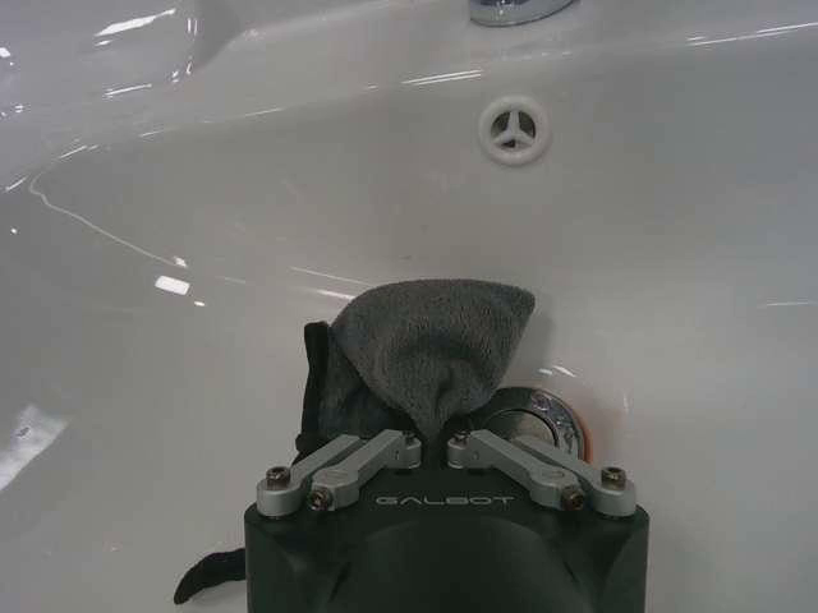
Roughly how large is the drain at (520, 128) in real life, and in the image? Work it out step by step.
Physical span ≈ 2.7 cm
Endpoints: (479, 139), (548, 122)
Span in the image = √((548 − 479)² + (139 − 122)²) = 71 px
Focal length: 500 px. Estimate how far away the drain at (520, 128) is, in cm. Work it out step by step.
Distance from the camera = focal length × physical span ÷ span in the image = 500 × 2.7 ÷ 71 = 19.0 cm
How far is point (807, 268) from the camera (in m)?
0.190
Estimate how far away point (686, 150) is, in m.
0.182
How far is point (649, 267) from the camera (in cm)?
20.9
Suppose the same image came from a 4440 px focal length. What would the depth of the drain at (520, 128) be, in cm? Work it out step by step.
Distance from the camera = focal length × physical span ÷ span in the image = 4440 × 2.7 ÷ 71 = 168.8 cm
